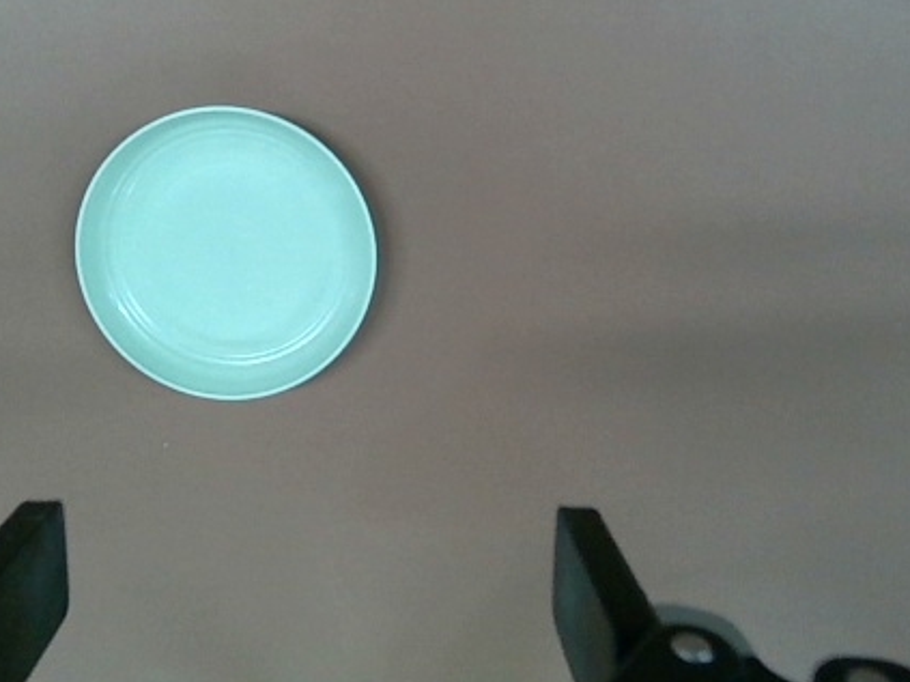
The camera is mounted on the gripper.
From the tips of the fingers, how far is it to the green plate near (226, 252), in cm? A rough figure will do. Number only.
41
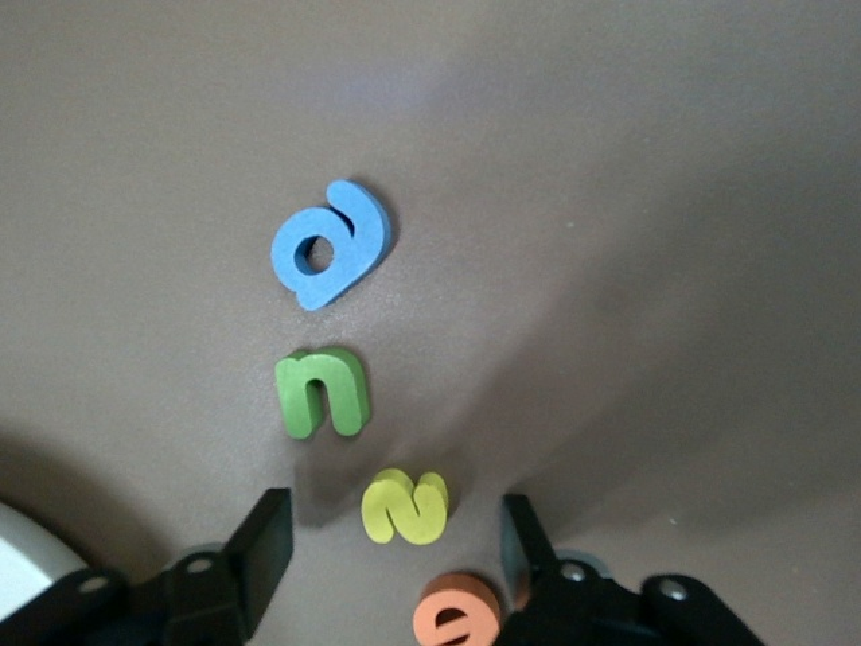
From the tips of the fingers, how far is it to the orange round letter near (458, 613), in cm? A rough figure will do. Number only.
3
